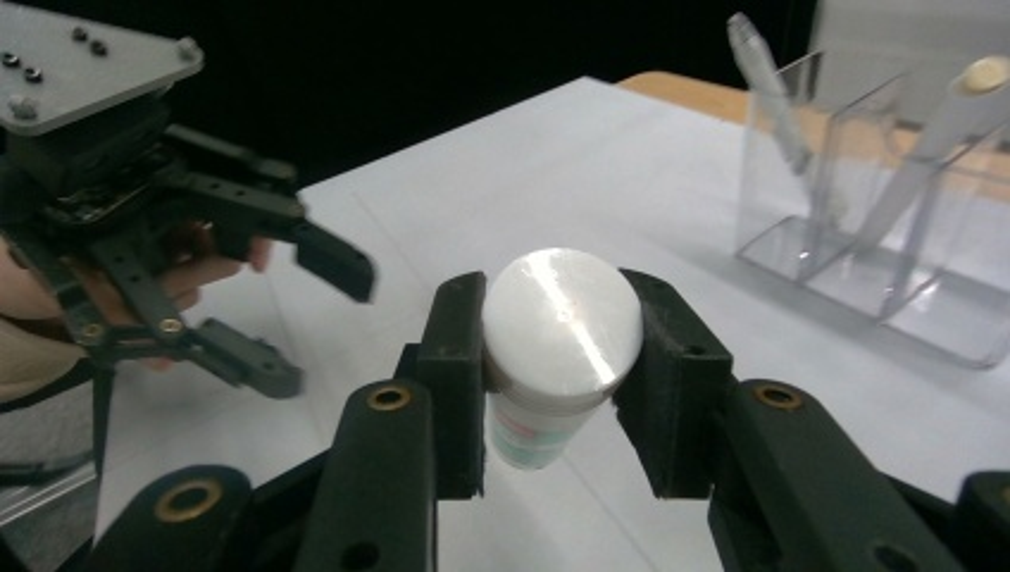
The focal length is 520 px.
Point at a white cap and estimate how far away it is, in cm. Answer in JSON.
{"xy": [563, 306], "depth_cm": 9.0}
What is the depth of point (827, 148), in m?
0.224
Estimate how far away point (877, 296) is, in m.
0.241
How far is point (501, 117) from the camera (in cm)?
53.8
